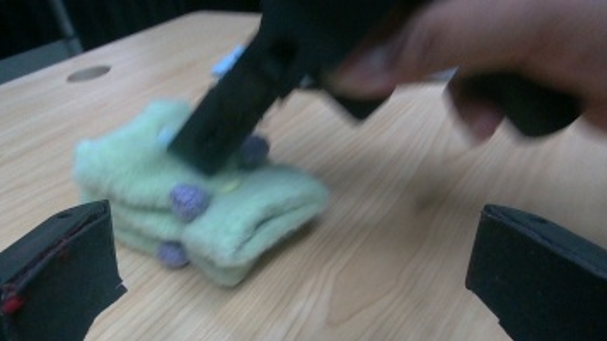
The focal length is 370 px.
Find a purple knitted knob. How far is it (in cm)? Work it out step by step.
Location: (188, 196)
Endpoints: (171, 202), (208, 202)
Size in pixels = 208 - 171 = 37 px
Actual size ~ 1.5 cm
Distance from the camera = focal length * actual size / size in pixels = 370 * 1.5 / 37 = 15.0 cm
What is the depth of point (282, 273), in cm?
16.4
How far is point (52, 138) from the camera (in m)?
0.301
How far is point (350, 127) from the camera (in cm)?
25.7
